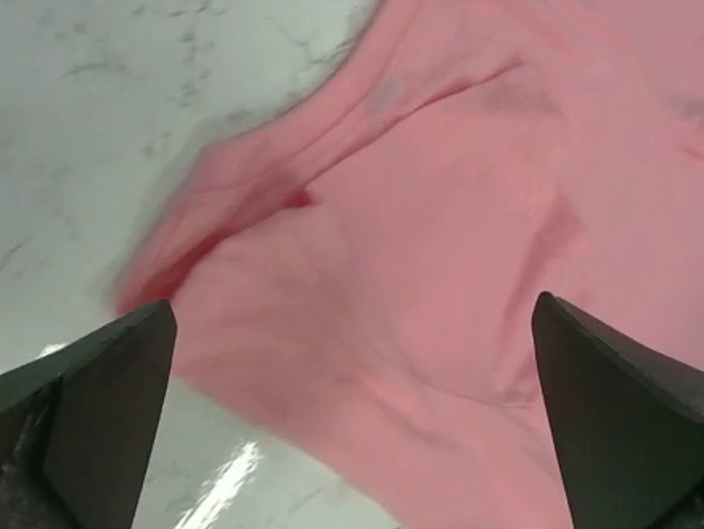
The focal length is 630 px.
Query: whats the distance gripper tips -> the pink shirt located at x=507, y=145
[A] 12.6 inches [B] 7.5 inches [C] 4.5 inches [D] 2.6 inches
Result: B
